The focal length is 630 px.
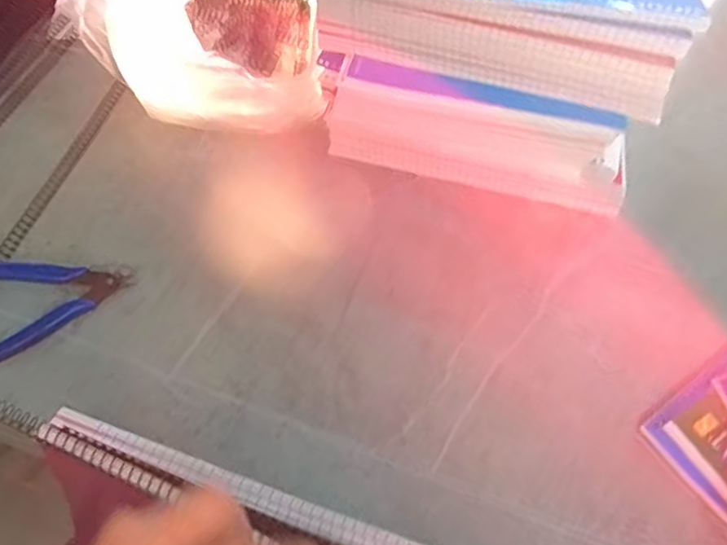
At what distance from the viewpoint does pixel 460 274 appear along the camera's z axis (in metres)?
0.514

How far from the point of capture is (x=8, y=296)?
46.2 centimetres

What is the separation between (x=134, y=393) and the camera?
43.6 centimetres

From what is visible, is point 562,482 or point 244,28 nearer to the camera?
point 562,482

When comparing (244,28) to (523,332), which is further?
(244,28)

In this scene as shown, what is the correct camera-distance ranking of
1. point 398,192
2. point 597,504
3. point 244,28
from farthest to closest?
1. point 244,28
2. point 398,192
3. point 597,504

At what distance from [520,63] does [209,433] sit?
33.6 cm

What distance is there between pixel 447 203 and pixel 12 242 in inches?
14.14

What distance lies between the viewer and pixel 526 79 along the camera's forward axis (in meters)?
0.453

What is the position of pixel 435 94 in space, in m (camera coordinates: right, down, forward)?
(0.055, -0.138, 0.477)

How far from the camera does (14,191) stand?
0.505 m

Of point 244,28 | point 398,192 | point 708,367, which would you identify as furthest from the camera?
point 244,28

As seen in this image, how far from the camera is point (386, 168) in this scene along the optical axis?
560mm

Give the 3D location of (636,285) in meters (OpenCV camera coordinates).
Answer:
(0.213, 0.008, 0.516)

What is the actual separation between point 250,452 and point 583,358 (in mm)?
247

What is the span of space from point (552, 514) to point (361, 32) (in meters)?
0.347

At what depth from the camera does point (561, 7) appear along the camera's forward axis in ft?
1.383

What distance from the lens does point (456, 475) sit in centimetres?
43.0

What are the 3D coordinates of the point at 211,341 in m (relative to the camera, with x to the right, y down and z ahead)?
(-0.112, 0.049, 0.461)

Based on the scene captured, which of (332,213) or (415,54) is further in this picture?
(332,213)

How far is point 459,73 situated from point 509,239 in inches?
5.82

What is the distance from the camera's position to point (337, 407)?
0.446 metres

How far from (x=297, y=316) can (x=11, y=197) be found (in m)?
0.263
